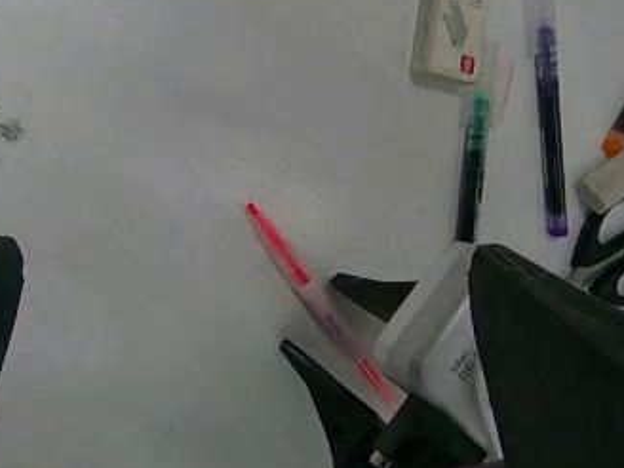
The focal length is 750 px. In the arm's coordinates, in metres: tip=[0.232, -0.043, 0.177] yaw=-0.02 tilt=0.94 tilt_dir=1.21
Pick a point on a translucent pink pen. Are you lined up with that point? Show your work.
Translucent pink pen: at (307, 290)
Where the gripper would land, going straight down: (85, 204)
Offset right in the image ~ 0.100 m
Offset up in the image ~ -0.041 m
Image right, in the arm's axes = (cos(yaw), sin(yaw)) = (cos(-0.02), sin(-0.02)) = (1.000, -0.020)
Image up, in the arm's axes = (-sin(yaw), cos(yaw)) = (0.020, 1.000)
Move = offset right * image right + offset up * image up = 0.100 * (1.000, -0.020) + (-0.041) * (0.020, 1.000) = (0.099, -0.043) m
New position = tip + move = (0.232, -0.043) + (0.099, -0.043) = (0.331, -0.086) m
Distance to move = sqrt(0.099**2 + (-0.043)**2) = 0.108 m
Lined up (within 0.02 m)? 0.108 >= 0.02, so no
